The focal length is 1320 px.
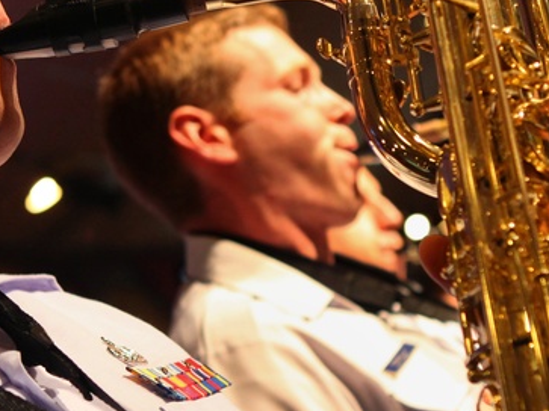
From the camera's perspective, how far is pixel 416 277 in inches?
162

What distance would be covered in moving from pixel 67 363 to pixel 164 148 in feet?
5.83

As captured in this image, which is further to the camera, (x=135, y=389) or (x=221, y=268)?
(x=221, y=268)

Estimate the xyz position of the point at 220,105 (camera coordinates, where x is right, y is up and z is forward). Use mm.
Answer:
(-140, 257, 3374)

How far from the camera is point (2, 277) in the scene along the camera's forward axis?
2.00m

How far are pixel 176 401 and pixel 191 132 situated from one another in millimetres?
1612

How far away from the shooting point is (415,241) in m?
4.69

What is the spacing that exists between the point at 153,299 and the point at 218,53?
7.00 feet

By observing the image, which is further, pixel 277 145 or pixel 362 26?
pixel 277 145

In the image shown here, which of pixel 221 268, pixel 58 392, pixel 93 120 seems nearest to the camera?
pixel 58 392

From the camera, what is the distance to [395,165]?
183cm

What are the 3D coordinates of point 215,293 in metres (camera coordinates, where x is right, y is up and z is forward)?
(-0.14, -0.21, 3.06)

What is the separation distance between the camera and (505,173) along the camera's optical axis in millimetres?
1637

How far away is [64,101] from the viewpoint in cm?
440

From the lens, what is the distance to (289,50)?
3.48 meters

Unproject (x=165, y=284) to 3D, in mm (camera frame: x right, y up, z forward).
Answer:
(-456, -333, 5490)

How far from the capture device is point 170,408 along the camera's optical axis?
5.82 ft

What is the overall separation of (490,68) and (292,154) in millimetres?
1642

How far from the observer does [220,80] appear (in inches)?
134

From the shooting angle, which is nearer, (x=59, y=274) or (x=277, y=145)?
(x=277, y=145)

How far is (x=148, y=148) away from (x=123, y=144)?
3.7 inches

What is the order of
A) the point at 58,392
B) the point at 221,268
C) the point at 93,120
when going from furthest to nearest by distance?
the point at 93,120 → the point at 221,268 → the point at 58,392

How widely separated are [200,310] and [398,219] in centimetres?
92
